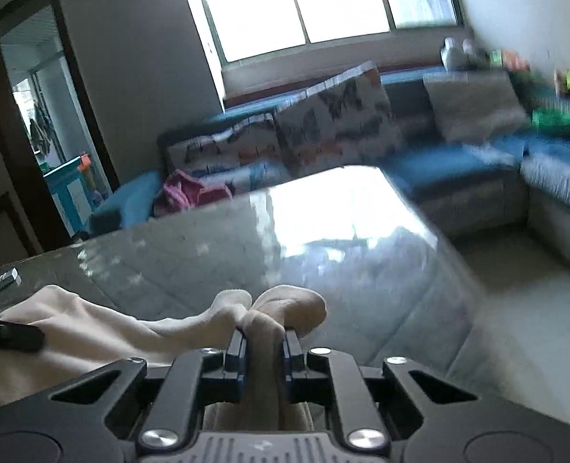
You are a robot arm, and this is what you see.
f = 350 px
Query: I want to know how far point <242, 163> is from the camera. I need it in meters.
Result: 1.778m
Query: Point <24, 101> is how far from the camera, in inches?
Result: 107.9in
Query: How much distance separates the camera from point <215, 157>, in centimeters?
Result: 178.4cm
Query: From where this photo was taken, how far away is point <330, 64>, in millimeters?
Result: 2373mm
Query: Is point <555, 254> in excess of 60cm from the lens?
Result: yes
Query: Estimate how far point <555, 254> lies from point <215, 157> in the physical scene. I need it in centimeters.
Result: 169.2cm
